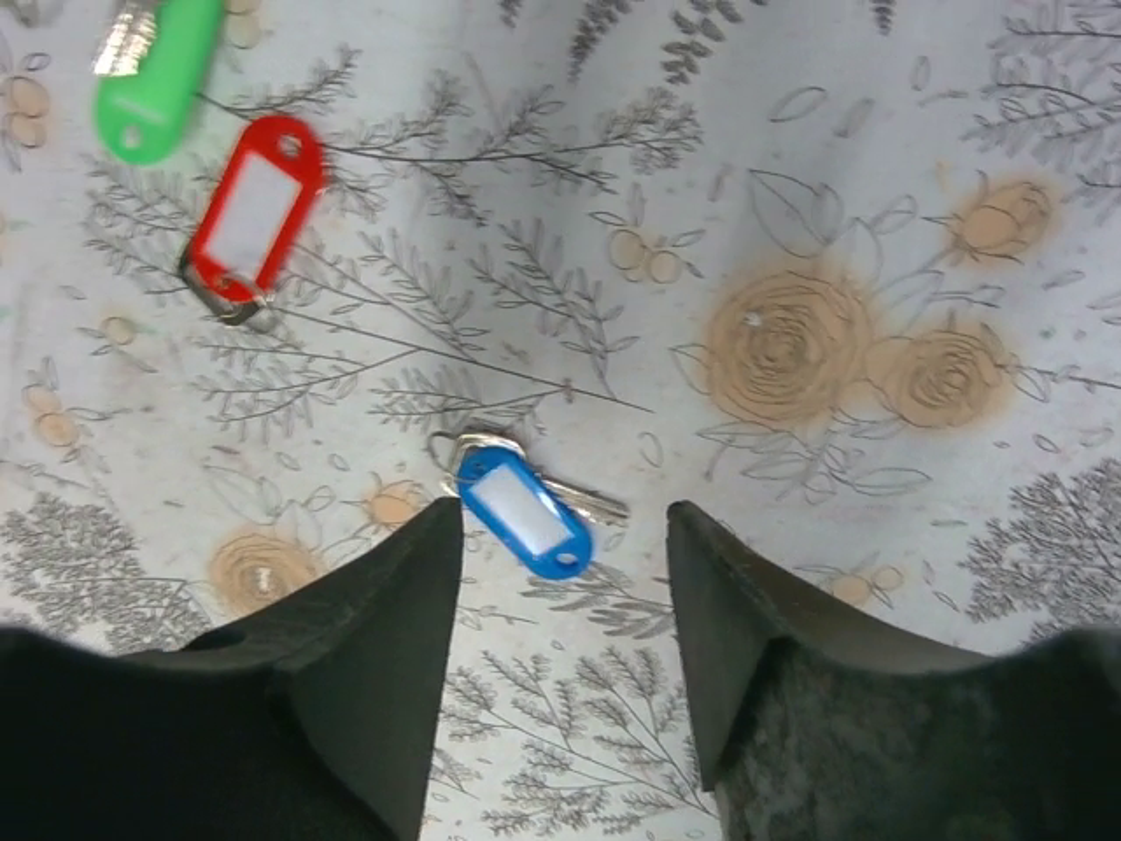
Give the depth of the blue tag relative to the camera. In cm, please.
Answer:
19.4 centimetres
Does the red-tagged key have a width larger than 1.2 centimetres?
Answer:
Yes
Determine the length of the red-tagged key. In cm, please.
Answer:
4.9 centimetres
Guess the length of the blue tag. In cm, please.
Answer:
4.8 centimetres
